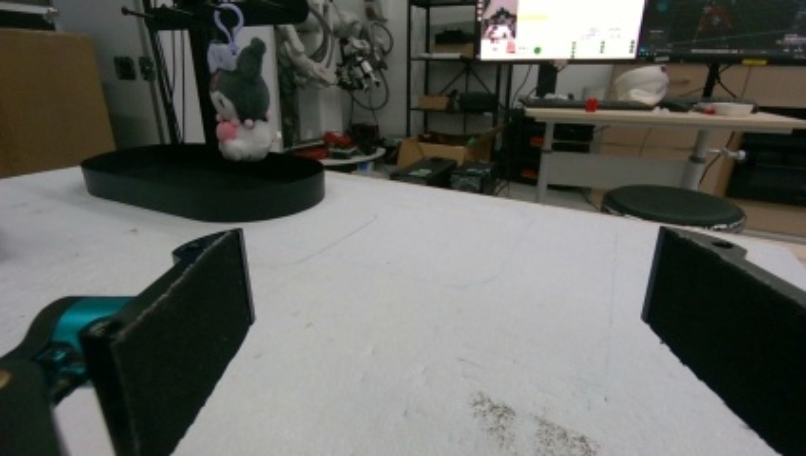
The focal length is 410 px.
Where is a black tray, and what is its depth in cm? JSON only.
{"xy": [177, 192], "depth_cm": 37.1}
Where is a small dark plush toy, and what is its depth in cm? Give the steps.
Pixel: (238, 90)
Opposite edges: (236, 56), (248, 158)
Apparent size = sqrt((248 - 236)**2 + (158 - 56)**2) = 103 px
Physical size ~ 10.3 cm
Depth = focal length * physical size / apparent size = 410 * 10.3 / 103 = 41.0 cm
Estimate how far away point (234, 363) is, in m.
0.196
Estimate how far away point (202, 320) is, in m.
0.068
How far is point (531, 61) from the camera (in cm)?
161.6
